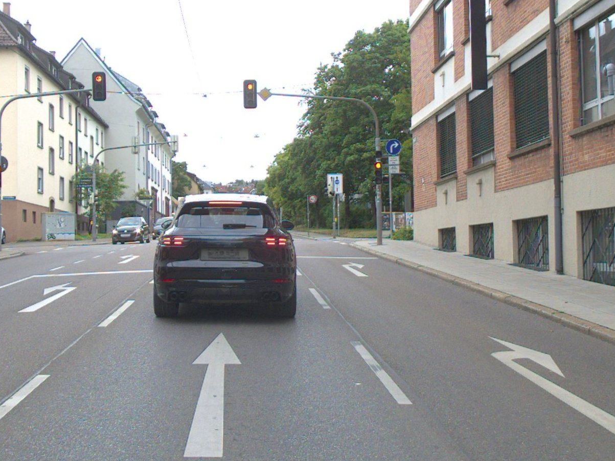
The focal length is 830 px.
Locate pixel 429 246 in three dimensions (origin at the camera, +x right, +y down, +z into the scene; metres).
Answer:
(4.24, 0.54, 28.96)

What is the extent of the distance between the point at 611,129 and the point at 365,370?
9.29 meters

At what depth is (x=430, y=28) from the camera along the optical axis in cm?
2921

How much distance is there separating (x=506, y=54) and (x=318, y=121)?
43.3 m

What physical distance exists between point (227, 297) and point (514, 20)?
12842mm

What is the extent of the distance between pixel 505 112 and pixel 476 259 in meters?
3.69

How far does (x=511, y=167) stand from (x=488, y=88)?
9.73 feet

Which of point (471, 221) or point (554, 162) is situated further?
point (471, 221)

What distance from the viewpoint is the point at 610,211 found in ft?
51.4

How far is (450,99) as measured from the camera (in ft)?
86.3

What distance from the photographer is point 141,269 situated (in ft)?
66.8

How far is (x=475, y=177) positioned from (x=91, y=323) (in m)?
15.5

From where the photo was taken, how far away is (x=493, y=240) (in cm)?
2311

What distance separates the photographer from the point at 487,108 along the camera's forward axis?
2300cm

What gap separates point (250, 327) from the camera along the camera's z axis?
10.7 metres

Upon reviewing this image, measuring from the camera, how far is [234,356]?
335 inches

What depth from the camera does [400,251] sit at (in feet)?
88.4

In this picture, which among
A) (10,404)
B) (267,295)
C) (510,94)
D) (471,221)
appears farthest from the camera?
(471,221)

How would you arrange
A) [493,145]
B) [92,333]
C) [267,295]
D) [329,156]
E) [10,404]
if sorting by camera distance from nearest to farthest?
1. [10,404]
2. [92,333]
3. [267,295]
4. [493,145]
5. [329,156]

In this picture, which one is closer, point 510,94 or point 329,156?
point 510,94

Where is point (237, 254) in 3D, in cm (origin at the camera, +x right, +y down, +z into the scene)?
(-89, 30, 1055)

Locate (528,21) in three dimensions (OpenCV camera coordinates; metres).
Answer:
(5.14, -4.66, 19.43)

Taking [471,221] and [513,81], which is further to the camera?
[471,221]
